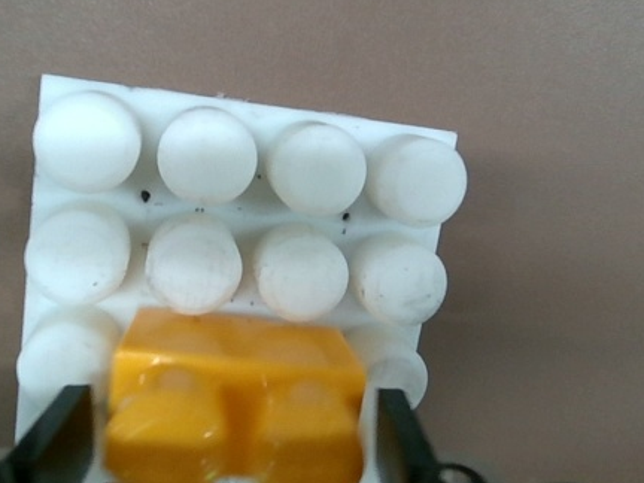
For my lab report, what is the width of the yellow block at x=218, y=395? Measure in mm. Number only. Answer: 60
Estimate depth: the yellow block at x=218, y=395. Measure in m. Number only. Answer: 0.141
